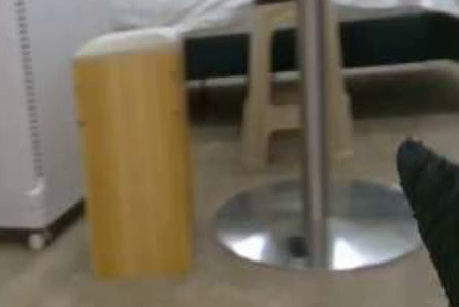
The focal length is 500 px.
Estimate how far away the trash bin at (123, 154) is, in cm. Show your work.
Physical size ≈ 23.7 cm
Endpoints: (84, 158), (188, 150)
Size in pixels = √((188 - 84)² + (158 - 150)²) = 104 px
Depth = focal length × physical size / size in pixels = 500 × 23.7 / 104 = 113.9 cm
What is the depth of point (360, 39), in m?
2.190
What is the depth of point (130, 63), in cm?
109.3
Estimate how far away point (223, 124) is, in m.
2.416
